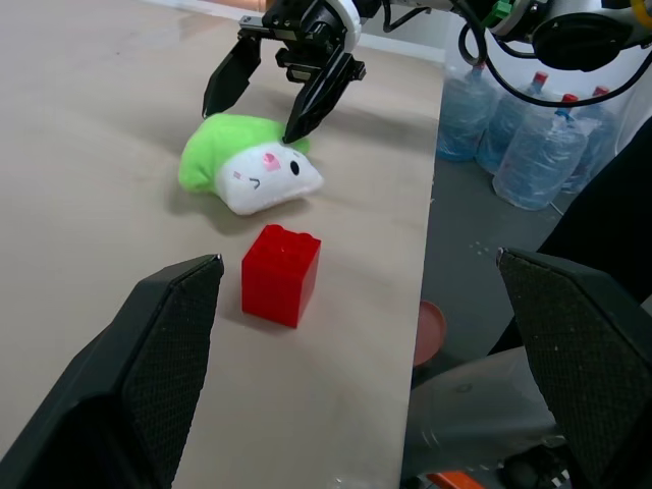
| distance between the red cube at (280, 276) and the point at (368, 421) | 7.7 centimetres |
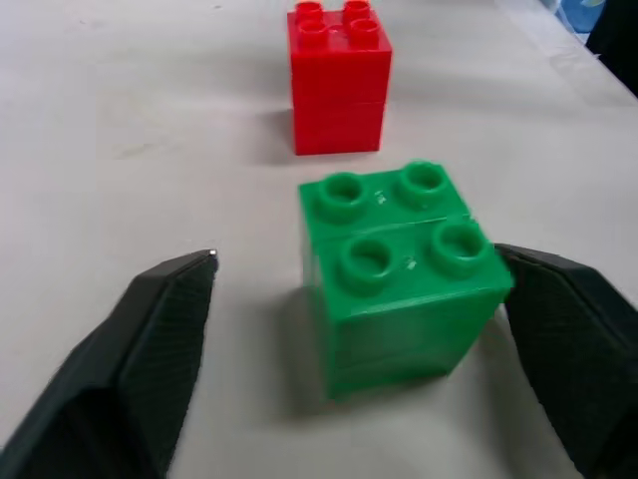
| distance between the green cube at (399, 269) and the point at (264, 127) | 9.6 centimetres |
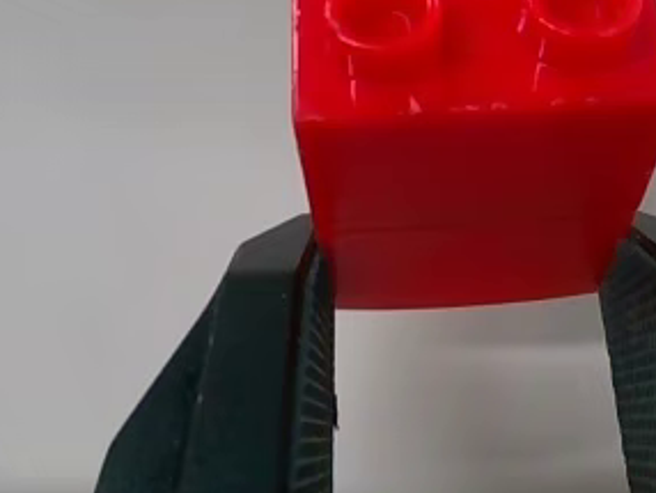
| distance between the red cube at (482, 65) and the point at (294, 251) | 2.6 centimetres |
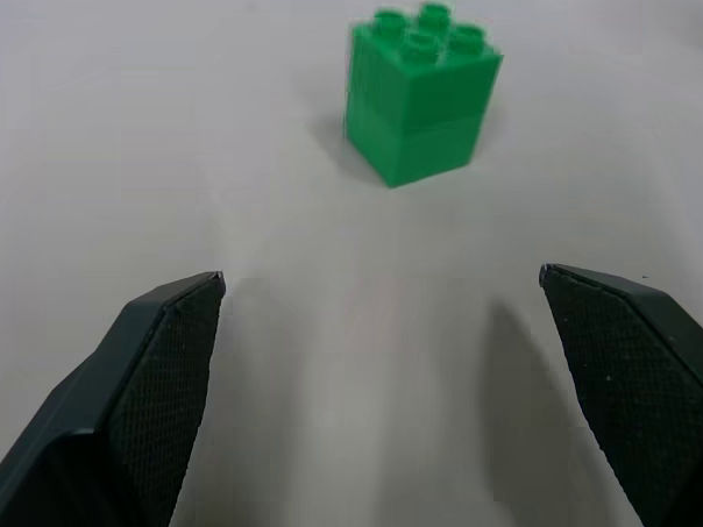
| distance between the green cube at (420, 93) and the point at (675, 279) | 8.8 centimetres |
